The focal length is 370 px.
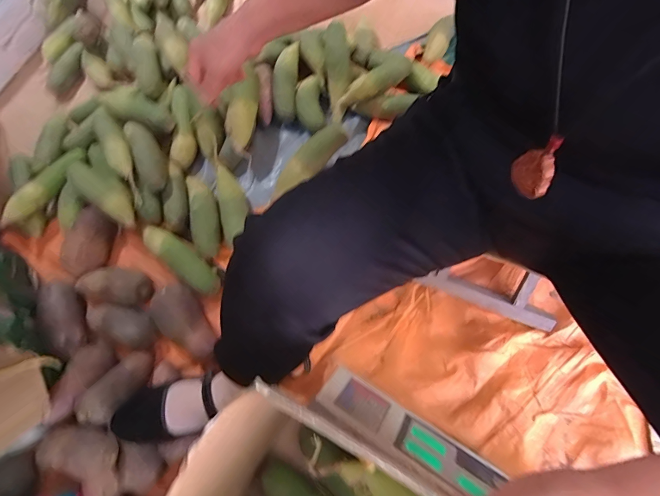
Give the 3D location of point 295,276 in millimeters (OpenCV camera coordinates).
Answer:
(-27, 22, 286)

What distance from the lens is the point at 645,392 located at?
1.171 feet

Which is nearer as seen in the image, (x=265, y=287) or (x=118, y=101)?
(x=265, y=287)

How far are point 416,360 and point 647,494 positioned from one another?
42.1 centimetres

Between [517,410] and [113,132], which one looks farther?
[113,132]

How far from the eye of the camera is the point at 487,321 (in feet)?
2.191

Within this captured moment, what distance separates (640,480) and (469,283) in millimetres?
456

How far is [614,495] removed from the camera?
230 mm

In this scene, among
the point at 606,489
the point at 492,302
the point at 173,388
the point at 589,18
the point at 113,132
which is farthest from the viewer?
the point at 113,132

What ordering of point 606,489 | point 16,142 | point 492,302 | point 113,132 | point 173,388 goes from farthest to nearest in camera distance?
point 16,142 > point 113,132 > point 492,302 > point 173,388 > point 606,489

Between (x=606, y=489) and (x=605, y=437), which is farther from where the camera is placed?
(x=605, y=437)

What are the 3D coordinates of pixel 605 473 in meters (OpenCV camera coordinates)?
(0.183, 0.150, 0.243)

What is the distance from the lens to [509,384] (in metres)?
0.621

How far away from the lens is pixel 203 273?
72.8 centimetres

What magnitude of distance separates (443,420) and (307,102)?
0.746 meters

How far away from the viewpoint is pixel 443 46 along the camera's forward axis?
90.6 centimetres

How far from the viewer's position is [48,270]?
80.0 cm

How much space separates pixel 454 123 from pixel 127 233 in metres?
0.672

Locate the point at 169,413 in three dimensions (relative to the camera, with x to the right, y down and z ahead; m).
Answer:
(-0.237, 0.243, 0.539)

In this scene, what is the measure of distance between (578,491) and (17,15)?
1.528 meters

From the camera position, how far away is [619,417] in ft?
1.927

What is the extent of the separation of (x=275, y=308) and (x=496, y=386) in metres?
0.500

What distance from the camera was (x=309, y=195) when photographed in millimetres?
318
